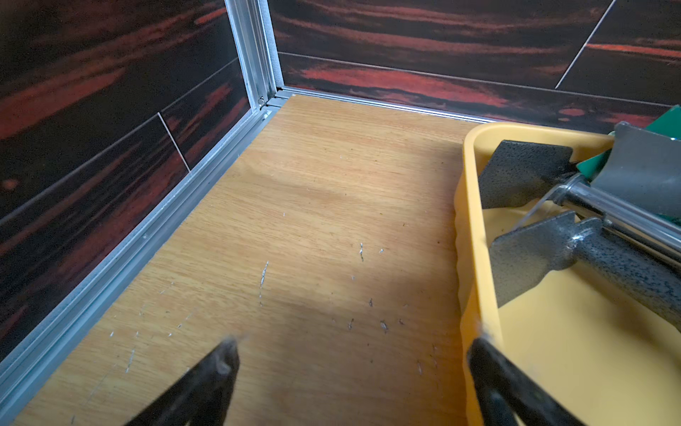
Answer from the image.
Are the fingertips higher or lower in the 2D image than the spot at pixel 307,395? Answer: higher
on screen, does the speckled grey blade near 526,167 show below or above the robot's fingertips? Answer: above
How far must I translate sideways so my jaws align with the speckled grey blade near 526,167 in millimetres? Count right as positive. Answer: 155
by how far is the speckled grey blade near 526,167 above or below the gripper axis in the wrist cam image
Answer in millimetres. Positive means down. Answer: -29
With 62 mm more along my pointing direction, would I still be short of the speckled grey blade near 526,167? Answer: yep
